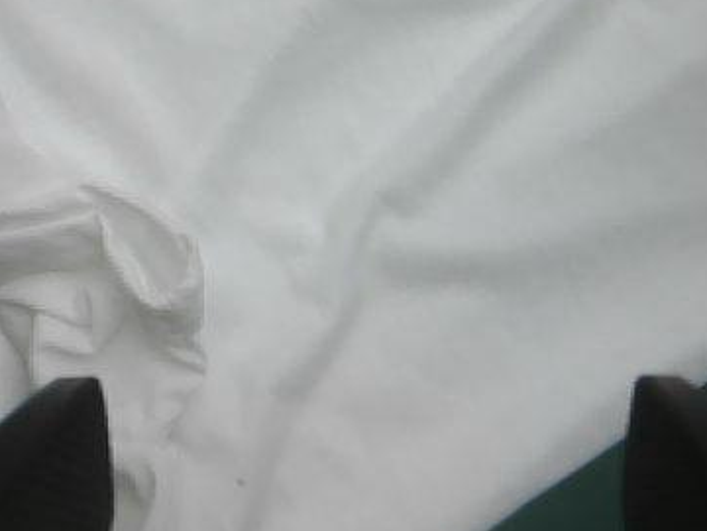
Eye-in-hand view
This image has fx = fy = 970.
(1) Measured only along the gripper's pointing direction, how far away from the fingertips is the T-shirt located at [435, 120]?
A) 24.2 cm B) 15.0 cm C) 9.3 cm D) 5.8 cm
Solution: A
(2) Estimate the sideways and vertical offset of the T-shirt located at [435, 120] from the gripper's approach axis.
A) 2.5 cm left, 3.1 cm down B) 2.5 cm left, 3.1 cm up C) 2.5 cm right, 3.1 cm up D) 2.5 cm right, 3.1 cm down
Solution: D
